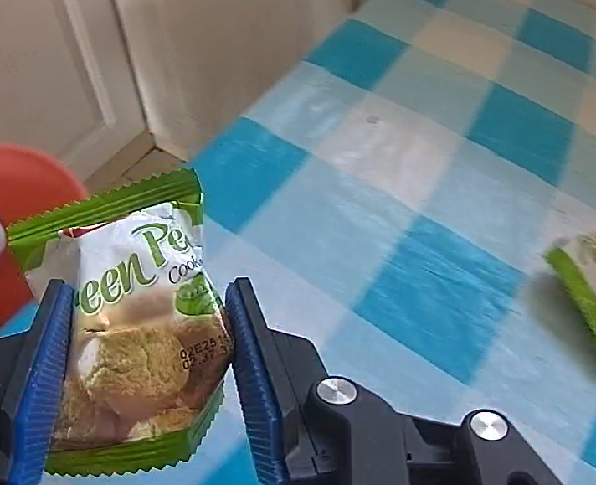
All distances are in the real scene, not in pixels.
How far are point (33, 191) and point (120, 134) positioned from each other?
53.0 centimetres

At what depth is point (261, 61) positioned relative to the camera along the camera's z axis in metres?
0.615

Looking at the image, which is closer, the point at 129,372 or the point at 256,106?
the point at 129,372

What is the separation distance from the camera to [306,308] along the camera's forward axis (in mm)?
195

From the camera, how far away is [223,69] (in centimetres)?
66.6

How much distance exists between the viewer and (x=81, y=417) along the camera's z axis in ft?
0.331

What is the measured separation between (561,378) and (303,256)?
0.119m

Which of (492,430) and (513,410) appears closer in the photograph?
(492,430)

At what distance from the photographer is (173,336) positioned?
0.360 ft

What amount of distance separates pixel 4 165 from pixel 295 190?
25.3 cm

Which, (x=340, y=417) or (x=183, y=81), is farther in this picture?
(x=183, y=81)

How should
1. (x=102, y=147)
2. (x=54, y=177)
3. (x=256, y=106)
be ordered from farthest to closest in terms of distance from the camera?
(x=102, y=147) > (x=54, y=177) > (x=256, y=106)

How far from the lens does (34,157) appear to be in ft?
1.096

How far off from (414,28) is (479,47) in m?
0.044

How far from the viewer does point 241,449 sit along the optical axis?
16.4cm

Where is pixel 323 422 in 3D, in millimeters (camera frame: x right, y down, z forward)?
(5, 29, 81)

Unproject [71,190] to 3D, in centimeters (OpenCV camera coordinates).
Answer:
(-15.3, -3.4, 32.5)

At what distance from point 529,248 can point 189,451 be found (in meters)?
0.170

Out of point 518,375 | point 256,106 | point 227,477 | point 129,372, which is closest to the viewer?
point 129,372

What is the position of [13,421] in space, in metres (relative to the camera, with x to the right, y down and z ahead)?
(-0.043, 0.031, 0.070)

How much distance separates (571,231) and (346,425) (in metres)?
0.190

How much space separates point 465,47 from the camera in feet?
0.971

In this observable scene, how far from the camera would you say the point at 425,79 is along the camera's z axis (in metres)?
0.275
